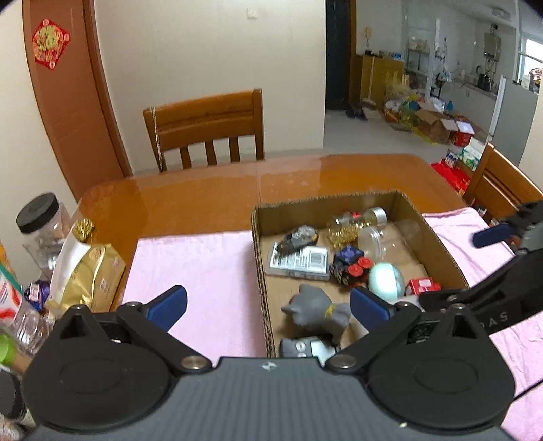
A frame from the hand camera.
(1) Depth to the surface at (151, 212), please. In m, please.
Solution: Judging by eye, the surface at (151, 212) is 0.49 m from the camera.
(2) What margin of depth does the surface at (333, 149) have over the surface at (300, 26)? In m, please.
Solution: In this image, the surface at (333, 149) is behind the surface at (300, 26) by roughly 0.87 m.
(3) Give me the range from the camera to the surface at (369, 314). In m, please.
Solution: The distance between the lens and the surface at (369, 314) is 0.11 m.
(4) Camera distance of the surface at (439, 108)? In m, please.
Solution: The image puts the surface at (439, 108) at a depth of 2.67 m.
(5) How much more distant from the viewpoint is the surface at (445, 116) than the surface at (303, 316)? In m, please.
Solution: Seen from the camera, the surface at (445, 116) lies further off than the surface at (303, 316) by about 2.20 m.
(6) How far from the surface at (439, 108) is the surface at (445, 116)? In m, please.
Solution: The direct distance between the surface at (445, 116) and the surface at (439, 108) works out to 0.35 m.
